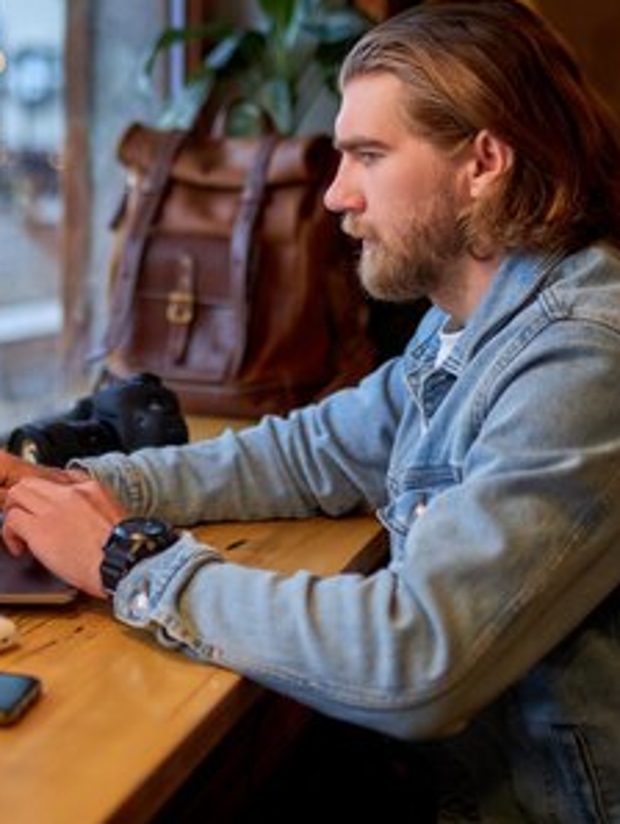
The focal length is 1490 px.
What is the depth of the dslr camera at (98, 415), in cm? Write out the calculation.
Opposite edges: (7, 438), (179, 403)
Physical size ≈ 23.7 cm
Apparent size = √((179 − 7)² + (438 − 403)²) = 176 px
Depth = focal length × physical size / apparent size = 1490 × 23.7 / 176 = 200.6 cm
